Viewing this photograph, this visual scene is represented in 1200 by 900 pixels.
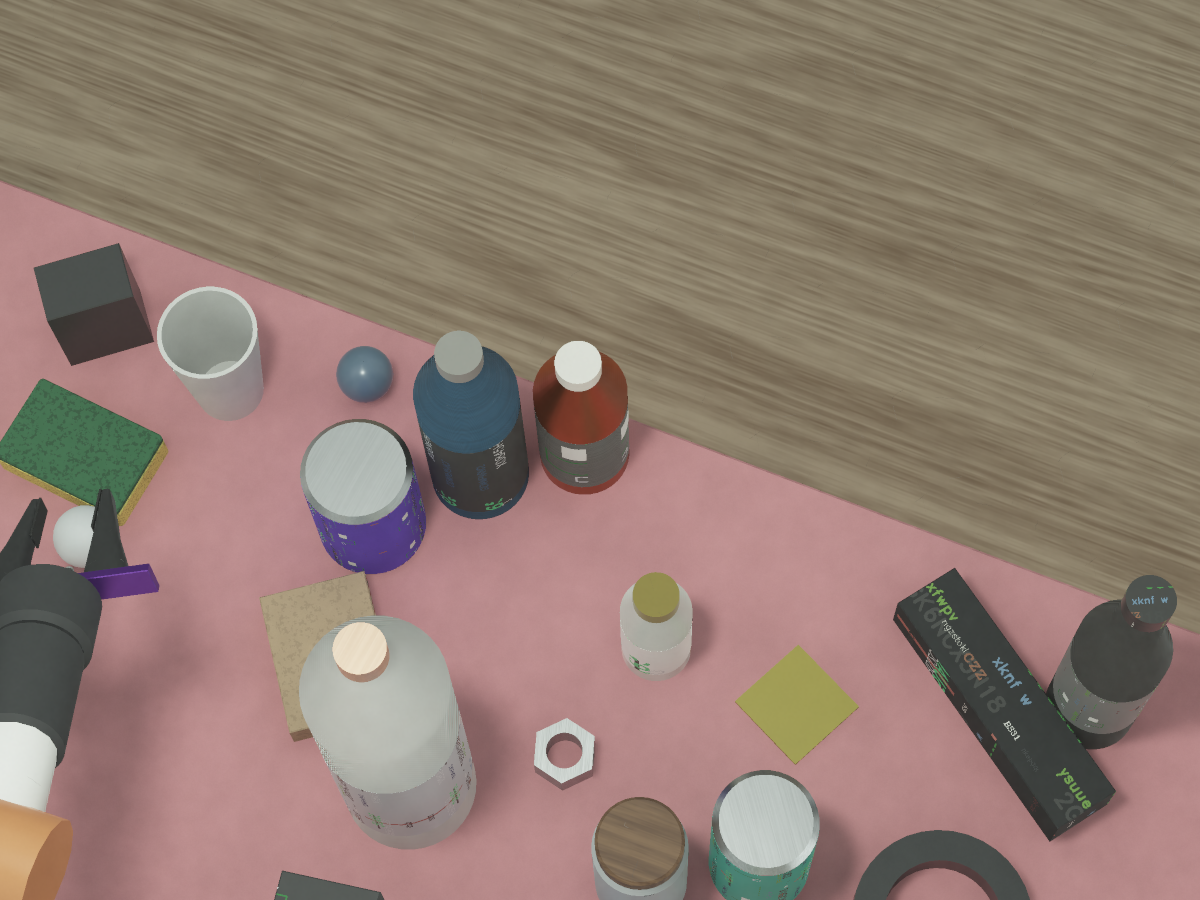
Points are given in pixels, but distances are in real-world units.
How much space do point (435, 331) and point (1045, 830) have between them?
1.229 m

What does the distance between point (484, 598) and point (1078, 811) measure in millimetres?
421

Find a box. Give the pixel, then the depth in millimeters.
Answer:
(93, 304), 1753 millimeters

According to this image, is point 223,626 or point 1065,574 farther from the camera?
point 1065,574

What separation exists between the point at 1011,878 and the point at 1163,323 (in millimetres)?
1206

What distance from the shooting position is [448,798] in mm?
1619

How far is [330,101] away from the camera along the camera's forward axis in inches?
112.37

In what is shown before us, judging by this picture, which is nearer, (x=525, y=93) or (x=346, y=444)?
(x=346, y=444)

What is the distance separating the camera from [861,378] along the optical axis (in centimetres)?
271.9

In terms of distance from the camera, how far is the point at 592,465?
5.671 feet

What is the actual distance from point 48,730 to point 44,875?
0.085 meters

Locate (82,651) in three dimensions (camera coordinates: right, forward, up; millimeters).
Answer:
(-283, 1401, -110)

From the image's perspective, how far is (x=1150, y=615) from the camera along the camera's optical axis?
1.498 m

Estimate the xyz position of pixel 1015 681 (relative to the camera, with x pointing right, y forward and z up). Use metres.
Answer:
(0.273, 1.684, -0.152)

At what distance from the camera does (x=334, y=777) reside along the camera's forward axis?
62.12 inches

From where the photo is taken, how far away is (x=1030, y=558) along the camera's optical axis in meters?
2.642

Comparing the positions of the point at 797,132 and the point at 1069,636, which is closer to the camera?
the point at 1069,636

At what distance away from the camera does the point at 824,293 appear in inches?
108.51
